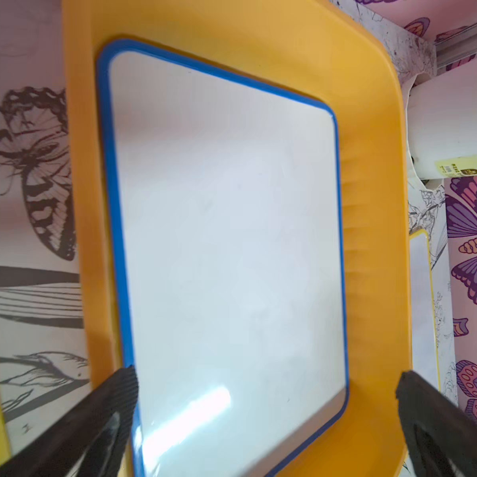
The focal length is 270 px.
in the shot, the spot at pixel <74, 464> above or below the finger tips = below
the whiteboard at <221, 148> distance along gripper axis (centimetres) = 13
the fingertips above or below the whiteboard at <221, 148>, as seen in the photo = below
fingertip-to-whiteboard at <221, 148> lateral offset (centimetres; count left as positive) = 3
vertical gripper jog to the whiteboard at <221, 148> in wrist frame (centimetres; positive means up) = 5
